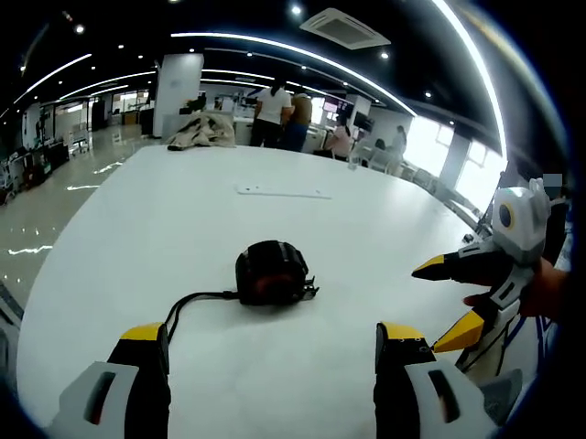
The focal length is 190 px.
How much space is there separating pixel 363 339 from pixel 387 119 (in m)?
7.182

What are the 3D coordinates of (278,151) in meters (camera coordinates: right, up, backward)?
(-0.012, 0.451, -1.021)

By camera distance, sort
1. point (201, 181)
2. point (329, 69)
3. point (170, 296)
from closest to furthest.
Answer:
point (170, 296) < point (201, 181) < point (329, 69)

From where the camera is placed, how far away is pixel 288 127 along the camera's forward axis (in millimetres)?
2535

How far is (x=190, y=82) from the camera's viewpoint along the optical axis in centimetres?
351.6

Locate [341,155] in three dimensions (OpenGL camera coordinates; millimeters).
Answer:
(994, 1276, -2927)

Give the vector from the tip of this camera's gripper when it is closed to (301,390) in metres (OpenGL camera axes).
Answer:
(0.020, -0.117, -0.046)

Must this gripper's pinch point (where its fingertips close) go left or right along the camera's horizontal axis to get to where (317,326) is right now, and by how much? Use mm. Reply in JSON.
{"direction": "right", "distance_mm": 45}

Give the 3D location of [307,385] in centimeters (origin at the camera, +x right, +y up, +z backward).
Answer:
(3.0, -17.2, -16.7)

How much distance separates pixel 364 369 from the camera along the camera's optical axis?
0.615 ft

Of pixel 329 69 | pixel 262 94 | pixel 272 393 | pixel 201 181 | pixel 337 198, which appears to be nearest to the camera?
pixel 272 393

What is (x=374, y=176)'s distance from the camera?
1.152 m

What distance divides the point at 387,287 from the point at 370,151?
365.3 cm

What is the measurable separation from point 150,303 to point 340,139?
325.1 centimetres

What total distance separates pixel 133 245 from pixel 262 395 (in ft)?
1.003

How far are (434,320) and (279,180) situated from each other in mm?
590

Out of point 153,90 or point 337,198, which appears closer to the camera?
point 337,198

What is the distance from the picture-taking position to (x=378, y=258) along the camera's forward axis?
394 mm

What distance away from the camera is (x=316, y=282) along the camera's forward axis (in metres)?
0.303

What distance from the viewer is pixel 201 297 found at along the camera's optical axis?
0.236 metres

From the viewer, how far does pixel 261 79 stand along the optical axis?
4790mm

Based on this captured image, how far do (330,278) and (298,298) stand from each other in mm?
85

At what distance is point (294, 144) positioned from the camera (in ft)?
8.810

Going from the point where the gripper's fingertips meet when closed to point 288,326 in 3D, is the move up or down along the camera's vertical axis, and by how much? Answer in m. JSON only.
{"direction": "down", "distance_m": 0.063}

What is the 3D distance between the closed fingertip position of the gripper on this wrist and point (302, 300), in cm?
16.1

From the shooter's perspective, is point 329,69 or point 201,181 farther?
point 329,69
